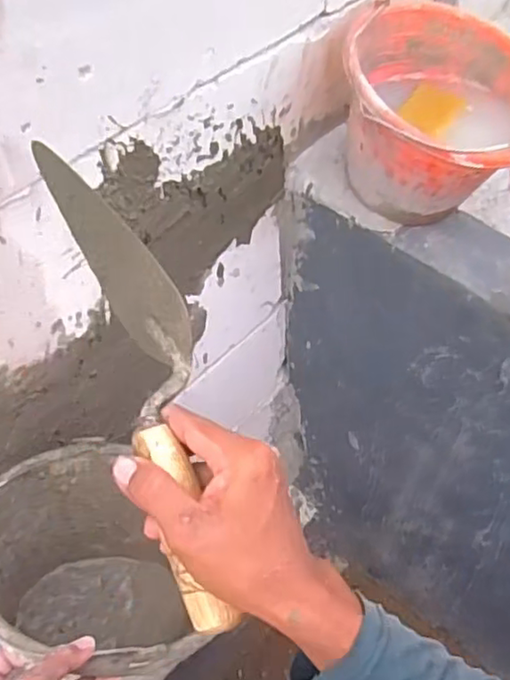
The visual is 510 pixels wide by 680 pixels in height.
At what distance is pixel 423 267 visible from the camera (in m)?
0.776

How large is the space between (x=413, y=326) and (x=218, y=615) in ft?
1.891

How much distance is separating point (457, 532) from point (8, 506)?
790 mm

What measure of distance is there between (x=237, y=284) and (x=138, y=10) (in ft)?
1.247

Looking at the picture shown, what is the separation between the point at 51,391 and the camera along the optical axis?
695 millimetres

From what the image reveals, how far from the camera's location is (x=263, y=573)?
331mm

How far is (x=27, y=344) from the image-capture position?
2.102 ft

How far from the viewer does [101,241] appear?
0.405m

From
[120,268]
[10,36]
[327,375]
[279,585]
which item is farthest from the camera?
[327,375]

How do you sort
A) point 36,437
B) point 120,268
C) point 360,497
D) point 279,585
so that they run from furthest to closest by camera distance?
1. point 360,497
2. point 36,437
3. point 120,268
4. point 279,585

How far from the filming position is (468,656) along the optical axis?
53.12 inches

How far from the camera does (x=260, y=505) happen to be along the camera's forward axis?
13.29 inches

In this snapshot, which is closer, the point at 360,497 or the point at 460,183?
the point at 460,183

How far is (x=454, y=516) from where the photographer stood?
3.498 feet

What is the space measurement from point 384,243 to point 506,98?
0.224 m

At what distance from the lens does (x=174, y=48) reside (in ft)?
1.966

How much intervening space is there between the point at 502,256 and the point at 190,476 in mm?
560

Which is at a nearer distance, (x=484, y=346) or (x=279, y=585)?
(x=279, y=585)

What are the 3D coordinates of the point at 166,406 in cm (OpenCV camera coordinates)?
(-5.4, 4.2, 39.3)

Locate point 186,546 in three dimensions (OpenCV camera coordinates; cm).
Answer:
(-3.6, 10.9, 32.8)

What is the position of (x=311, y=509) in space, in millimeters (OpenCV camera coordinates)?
(128, 390, 1414)

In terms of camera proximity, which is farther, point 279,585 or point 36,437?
point 36,437

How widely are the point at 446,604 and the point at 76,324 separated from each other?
40.19 inches
